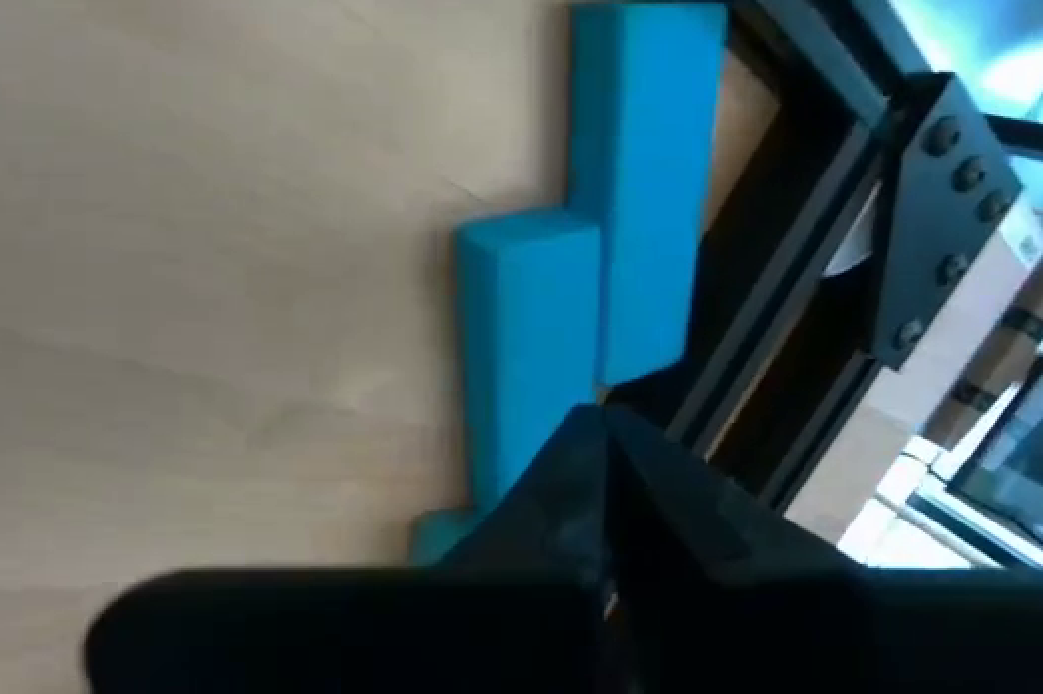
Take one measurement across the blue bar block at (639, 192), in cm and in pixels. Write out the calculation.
Actual span ≈ 2.8 cm
Endpoints: (571, 191), (706, 194)
Span in pixels = √((706 - 571)² + (194 - 191)²) = 135 px
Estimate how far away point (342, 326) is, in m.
0.119
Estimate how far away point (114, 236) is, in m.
0.096
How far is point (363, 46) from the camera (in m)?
0.101
